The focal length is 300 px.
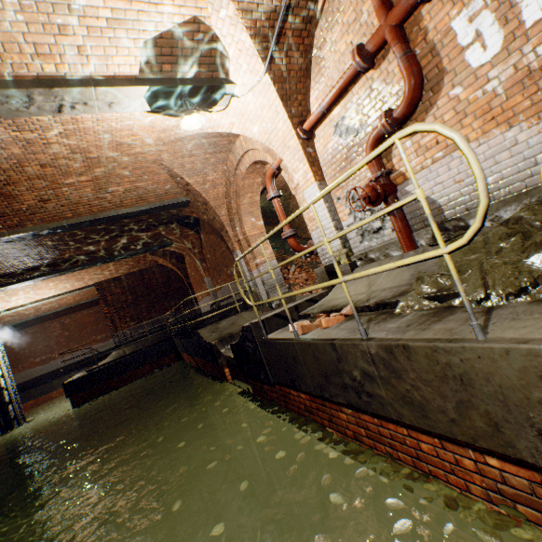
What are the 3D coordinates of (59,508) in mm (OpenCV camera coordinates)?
(-9326, 10418, 13431)

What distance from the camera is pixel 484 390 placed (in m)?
1.74

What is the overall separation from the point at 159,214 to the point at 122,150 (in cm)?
455

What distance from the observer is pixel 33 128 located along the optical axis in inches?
194

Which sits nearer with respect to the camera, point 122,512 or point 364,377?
point 364,377

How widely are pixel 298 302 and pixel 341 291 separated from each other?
2.56 feet

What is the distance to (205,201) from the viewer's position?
31.3ft

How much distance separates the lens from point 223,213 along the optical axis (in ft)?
32.3

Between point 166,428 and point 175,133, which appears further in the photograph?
point 166,428

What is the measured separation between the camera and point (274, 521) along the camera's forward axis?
23.5 ft

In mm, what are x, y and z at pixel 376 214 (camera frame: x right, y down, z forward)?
(750, -402, 2100)

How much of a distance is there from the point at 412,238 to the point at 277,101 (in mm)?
3334

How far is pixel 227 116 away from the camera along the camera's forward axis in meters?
6.02

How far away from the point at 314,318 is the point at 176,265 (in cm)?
1491

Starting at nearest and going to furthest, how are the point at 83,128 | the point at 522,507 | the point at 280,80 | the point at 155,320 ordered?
1. the point at 522,507
2. the point at 280,80
3. the point at 83,128
4. the point at 155,320

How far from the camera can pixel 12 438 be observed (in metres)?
14.1

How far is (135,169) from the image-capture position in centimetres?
762

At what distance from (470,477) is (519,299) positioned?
1293mm

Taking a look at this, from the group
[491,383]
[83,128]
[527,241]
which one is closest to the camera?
[491,383]

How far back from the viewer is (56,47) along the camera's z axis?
3.74 meters

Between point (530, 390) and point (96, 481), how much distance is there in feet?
56.0

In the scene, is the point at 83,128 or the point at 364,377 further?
the point at 83,128

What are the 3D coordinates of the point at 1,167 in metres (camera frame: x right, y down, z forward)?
(-5.25, -2.03, 5.79)
